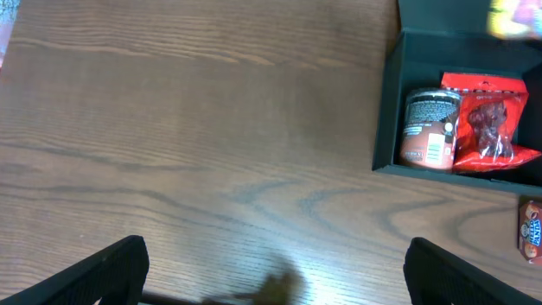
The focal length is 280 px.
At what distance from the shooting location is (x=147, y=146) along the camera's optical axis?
46.3cm

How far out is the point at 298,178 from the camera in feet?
1.397

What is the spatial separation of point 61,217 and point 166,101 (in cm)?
25.7

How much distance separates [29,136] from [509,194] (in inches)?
30.41

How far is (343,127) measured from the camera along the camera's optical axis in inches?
16.93

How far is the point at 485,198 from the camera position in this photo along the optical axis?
0.390 metres

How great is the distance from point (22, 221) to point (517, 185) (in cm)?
71.9

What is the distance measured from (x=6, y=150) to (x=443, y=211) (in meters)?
0.724

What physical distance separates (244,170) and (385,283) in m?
0.259

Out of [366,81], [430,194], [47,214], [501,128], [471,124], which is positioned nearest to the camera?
[501,128]

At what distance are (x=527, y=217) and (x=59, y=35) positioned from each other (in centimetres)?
80.6

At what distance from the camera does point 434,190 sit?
1.313 ft

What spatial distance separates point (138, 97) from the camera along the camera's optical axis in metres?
0.479

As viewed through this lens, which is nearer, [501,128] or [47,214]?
[501,128]

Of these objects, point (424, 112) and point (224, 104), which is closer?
point (424, 112)

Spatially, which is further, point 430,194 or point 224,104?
point 224,104

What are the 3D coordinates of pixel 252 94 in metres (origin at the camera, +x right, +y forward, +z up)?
(-0.029, 0.456, 0.094)

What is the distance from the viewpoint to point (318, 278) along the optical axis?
0.400 metres

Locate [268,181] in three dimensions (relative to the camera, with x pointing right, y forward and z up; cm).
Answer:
(-0.4, 43.1, -4.4)

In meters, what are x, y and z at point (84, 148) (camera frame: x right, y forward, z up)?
(-0.318, 0.477, 0.007)

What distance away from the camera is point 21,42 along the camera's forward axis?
0.527 metres

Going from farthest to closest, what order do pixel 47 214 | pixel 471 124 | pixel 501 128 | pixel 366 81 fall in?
pixel 47 214 > pixel 366 81 > pixel 471 124 > pixel 501 128

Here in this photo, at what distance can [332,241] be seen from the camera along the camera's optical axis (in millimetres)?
406
